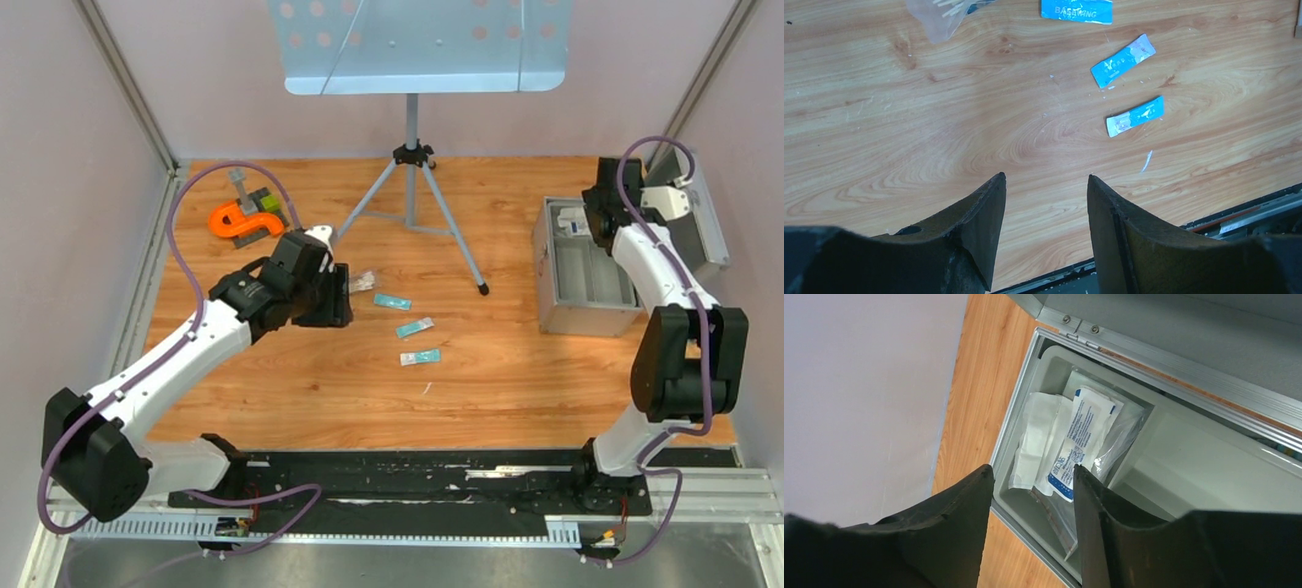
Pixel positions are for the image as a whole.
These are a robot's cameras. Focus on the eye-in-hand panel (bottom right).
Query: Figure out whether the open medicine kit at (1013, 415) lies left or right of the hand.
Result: Left.
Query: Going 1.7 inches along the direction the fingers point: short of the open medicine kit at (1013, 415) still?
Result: Yes.
